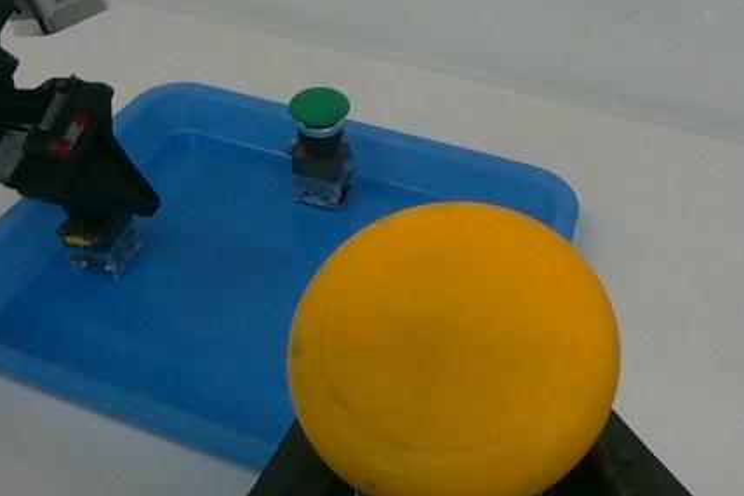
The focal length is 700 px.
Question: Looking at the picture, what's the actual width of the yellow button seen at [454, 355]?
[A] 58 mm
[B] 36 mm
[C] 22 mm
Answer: [B] 36 mm

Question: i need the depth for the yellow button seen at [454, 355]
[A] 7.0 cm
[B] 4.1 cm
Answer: [A] 7.0 cm

